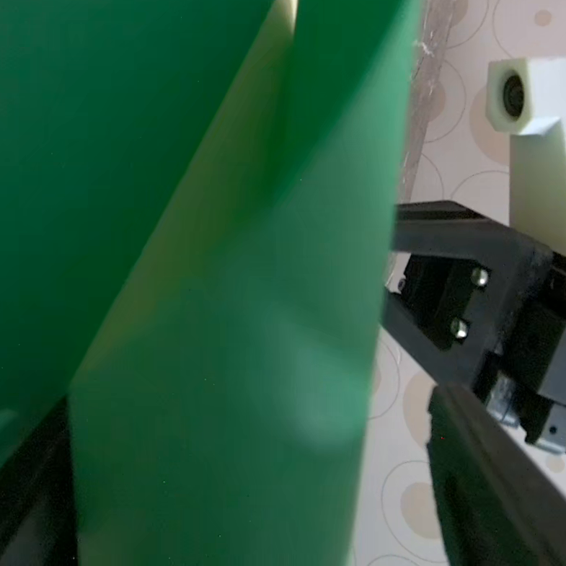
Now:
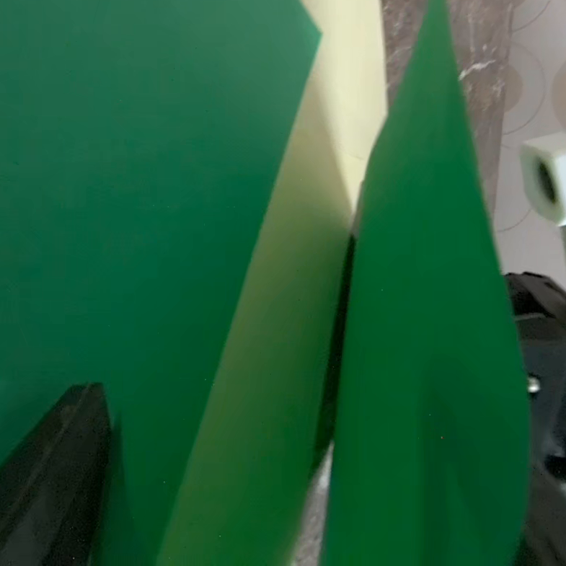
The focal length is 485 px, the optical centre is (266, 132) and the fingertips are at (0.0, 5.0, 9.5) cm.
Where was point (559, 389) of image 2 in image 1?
[506, 282]
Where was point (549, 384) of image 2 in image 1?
[497, 277]
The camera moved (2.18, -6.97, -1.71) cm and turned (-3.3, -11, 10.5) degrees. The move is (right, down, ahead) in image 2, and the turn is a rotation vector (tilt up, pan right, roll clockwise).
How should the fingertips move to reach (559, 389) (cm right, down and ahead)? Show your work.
In image 1: (506, 282)
Lens distortion: small
Without the rotation = (506, 282) rotated by (3.3, 11, -10.5) degrees = (656, 209)
Shift in y = 209 − 389 = -180 px
Pixels from centre = 209 − 132 = 77 px
Depth = (focal length × move down − pixels from centre × move ahead) ÷ shift = (485 × (-6.97) − 77 × (-1.71)) ÷ (-180) = (-3380.45 − (-131.67)) ÷ (-180) = -3248.78 ÷ (-180) = 18.0 cm
Right of the camera ≈ 10.9 cm
Down from the camera ≈ 9.0 cm
From the fingertips = (right, down, depth) − fingertips = (10.9, 9.0, 18.0) − (0.0, 5.0, 9.5) = (10.9, 4.0, 8.5) cm
Is that point where the fingertips would close? no
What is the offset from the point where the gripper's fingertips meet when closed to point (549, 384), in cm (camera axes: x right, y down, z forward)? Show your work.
In image 1: (497, 277)
Lens distortion: small
Without the rotation = (497, 277) rotated by (3.3, 11, -10.5) degrees = (644, 205)
Shift in y = 205 − 384 = -179 px
Pixels from centre = 205 − 132 = 73 px
Depth = (focal length × move down − pixels from centre × move ahead) ÷ shift = (485 × (-6.97) − 73 × (-1.71)) ÷ (-179) = (-3380.45 − (-124.83)) ÷ (-179) = -3255.62 ÷ (-179) = 18.2 cm
Right of the camera ≈ 10.6 cm
Down from the camera ≈ 8.9 cm
From the fingertips = (right, down, depth) − fingertips = (10.6, 8.9, 18.2) − (0.0, 5.0, 9.5) = (10.6, 3.9, 8.7) cm
Is that point where the fingertips would close? no
